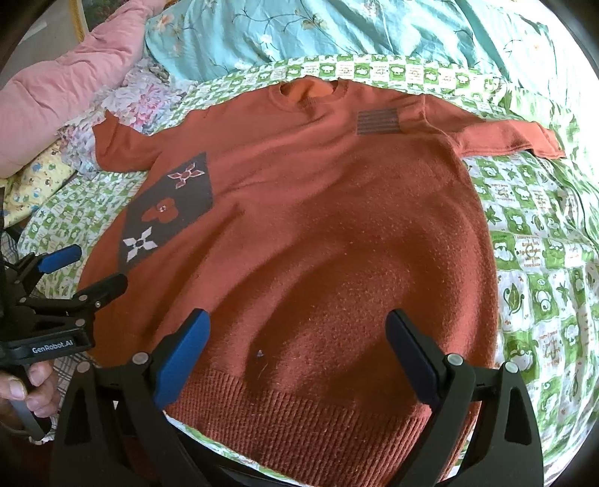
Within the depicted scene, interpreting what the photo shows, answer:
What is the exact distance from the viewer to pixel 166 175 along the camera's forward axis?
319mm

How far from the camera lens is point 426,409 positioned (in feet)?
0.292

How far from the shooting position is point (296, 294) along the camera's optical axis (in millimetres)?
171

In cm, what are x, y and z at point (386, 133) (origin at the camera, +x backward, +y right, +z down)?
(-29.9, 13.4, -17.1)

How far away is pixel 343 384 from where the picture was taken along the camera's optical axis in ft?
0.390

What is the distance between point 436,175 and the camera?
211 mm

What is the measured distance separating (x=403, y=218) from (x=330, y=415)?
0.162 m

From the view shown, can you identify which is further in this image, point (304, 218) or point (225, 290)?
point (304, 218)

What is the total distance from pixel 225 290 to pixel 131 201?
0.272m

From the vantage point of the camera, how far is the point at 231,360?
0.147m

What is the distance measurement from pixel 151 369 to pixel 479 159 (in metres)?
0.379

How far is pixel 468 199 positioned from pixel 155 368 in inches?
10.24

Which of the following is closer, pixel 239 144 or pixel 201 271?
pixel 201 271

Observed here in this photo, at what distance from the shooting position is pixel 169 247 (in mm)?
228

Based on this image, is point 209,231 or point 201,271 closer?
point 201,271

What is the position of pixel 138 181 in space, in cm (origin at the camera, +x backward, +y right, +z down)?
(-35.4, -30.5, -12.4)

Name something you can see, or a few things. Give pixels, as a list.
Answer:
- teal floral quilt [337,29]

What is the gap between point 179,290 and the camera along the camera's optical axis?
182 mm
